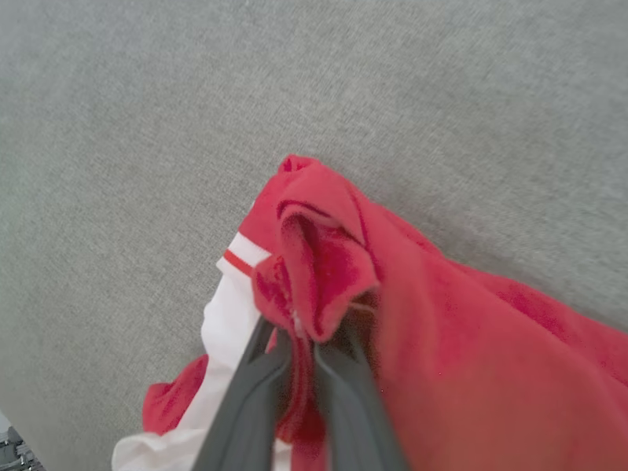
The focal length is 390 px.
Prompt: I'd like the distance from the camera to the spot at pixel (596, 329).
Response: I'd say 13.4 cm.

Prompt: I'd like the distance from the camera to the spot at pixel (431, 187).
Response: I'd say 16.6 cm.

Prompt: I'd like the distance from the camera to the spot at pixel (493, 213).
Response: I'd say 15.8 cm.

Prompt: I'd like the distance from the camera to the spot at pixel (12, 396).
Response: I'd say 22.5 cm.

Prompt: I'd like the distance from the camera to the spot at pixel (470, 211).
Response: I'd say 16.0 cm.

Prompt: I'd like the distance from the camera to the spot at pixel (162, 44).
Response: I'd say 22.6 cm.

